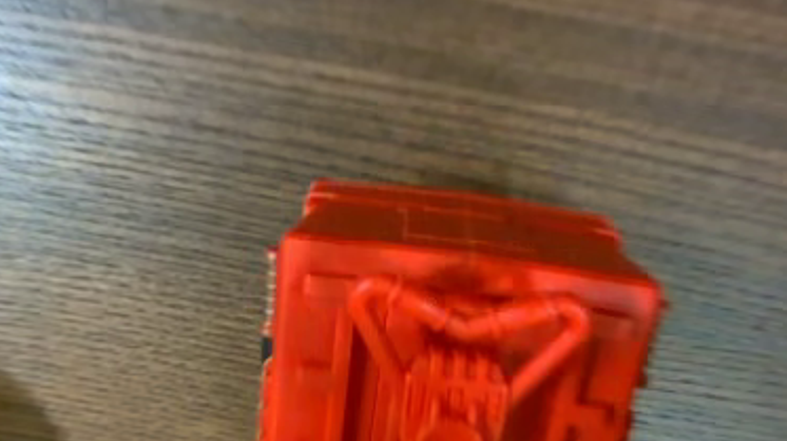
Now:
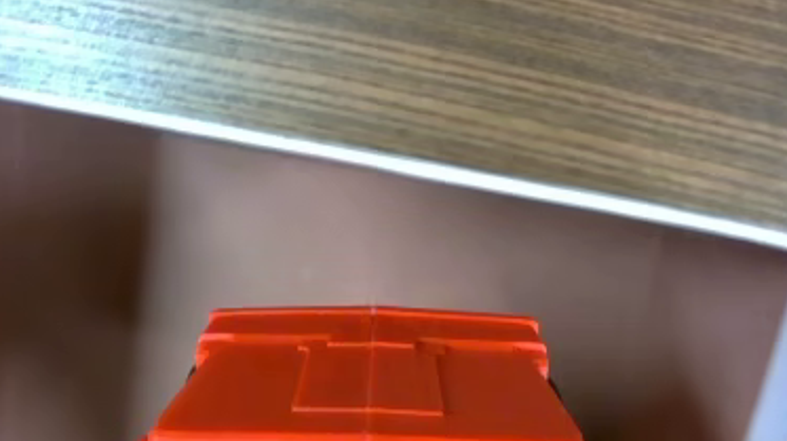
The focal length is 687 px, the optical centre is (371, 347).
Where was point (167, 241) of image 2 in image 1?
out of view
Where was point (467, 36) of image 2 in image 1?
out of view
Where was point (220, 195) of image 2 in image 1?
out of view
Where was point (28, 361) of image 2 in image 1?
out of view
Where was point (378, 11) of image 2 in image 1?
out of view
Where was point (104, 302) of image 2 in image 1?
out of view
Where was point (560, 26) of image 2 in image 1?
out of view
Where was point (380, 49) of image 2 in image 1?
out of view
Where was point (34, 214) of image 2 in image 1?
out of view
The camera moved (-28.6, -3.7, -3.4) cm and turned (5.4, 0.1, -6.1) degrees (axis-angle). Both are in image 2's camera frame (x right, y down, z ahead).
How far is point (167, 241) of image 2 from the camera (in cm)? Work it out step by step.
Same point in image 1: out of view, so can't triangulate
Depth by eye ≈ 20.2 cm
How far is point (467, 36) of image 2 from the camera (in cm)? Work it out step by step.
Same point in image 1: out of view, so can't triangulate
Depth by eye ≈ 18.1 cm
